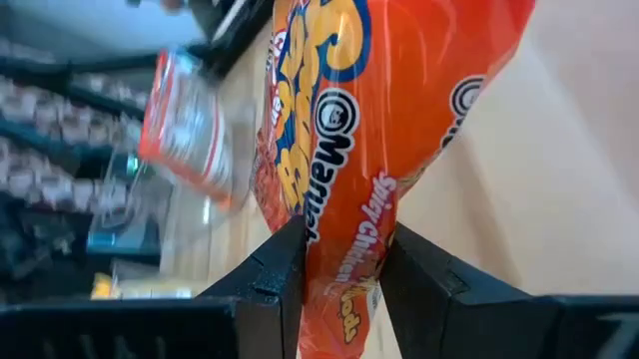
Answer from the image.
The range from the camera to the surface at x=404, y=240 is 8.5 centimetres.
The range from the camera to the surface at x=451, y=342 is 6.1 centimetres.
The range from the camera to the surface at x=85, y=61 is 50.9 centimetres.
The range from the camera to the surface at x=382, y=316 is 17.5 centimetres.
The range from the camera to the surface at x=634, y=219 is 11.1 centimetres.
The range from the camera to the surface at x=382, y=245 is 8.5 centimetres.
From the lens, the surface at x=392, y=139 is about 6.9 centimetres away.
